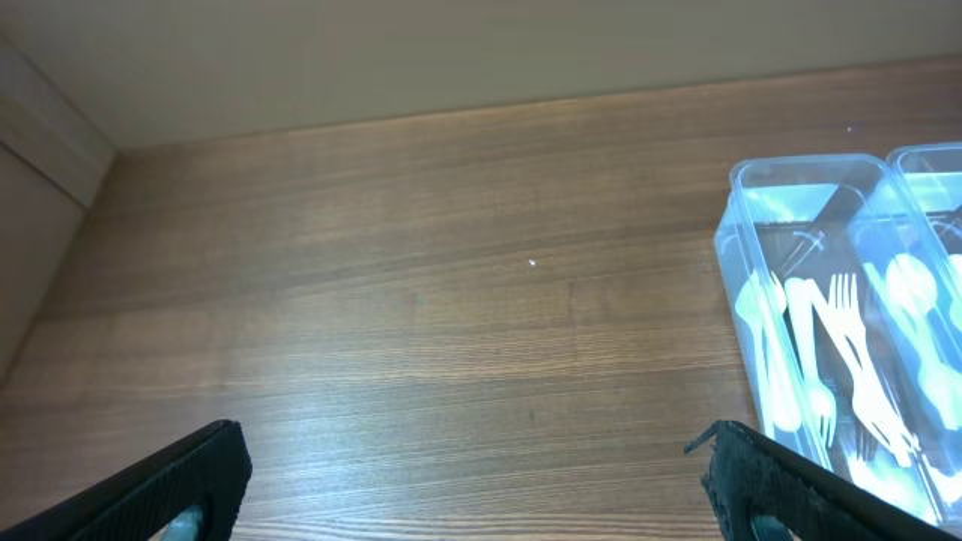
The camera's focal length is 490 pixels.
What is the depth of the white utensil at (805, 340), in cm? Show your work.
Actual size ≈ 15.5 cm
Endpoints: (790, 278), (831, 443)
Size in the image = sqrt((831 - 790)^2 + (443 - 278)^2) = 170 px
Depth = focal length * actual size / size in the image = 490 * 15.5 / 170 = 44.7 cm
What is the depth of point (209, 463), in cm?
8.3
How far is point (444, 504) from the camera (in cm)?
41.9
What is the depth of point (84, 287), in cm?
59.3
